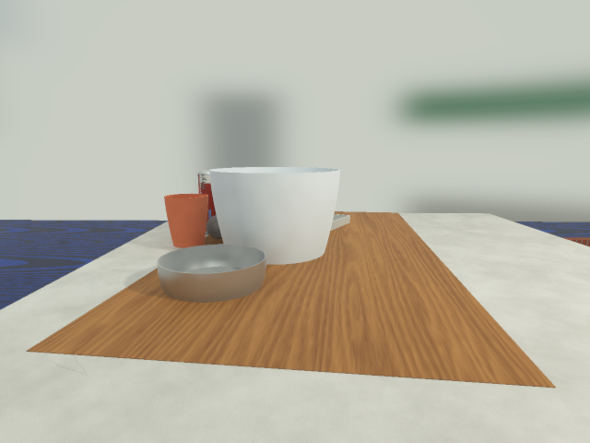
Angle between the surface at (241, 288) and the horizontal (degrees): 79
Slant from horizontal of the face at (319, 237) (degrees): 77
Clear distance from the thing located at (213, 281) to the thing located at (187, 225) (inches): 4.3
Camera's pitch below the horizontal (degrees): 10
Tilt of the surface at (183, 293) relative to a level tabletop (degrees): 78
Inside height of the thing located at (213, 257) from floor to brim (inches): 1.1
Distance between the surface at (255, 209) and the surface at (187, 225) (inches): 5.9
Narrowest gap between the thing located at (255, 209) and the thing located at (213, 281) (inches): 0.8
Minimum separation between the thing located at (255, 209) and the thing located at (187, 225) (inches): 0.9
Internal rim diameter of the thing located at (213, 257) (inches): 4.5
